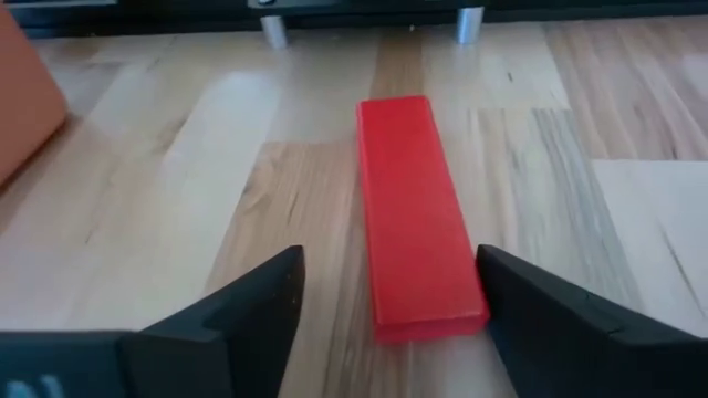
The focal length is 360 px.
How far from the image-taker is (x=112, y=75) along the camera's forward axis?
0.20 meters

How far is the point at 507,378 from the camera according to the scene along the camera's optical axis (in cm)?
9.3

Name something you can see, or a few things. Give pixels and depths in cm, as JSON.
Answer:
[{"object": "flat red bar", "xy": [418, 226], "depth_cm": 10.5}]

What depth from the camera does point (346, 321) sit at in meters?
0.10

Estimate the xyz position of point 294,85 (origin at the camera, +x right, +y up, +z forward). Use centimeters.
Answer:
(-3.1, 5.7, 17.6)

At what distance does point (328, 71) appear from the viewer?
18.1cm

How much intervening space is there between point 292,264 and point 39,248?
107 millimetres

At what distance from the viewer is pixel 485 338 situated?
99 mm

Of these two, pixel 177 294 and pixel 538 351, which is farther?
pixel 177 294

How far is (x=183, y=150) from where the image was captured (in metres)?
0.15

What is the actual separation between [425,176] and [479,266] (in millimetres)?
33

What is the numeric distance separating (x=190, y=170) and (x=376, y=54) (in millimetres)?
108

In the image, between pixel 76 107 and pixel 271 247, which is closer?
pixel 271 247

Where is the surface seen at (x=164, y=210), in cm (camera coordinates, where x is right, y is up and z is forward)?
(-7.3, -0.4, 13.5)

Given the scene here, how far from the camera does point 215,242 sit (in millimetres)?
125

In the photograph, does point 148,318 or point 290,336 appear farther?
point 148,318

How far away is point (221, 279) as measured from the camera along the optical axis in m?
0.12
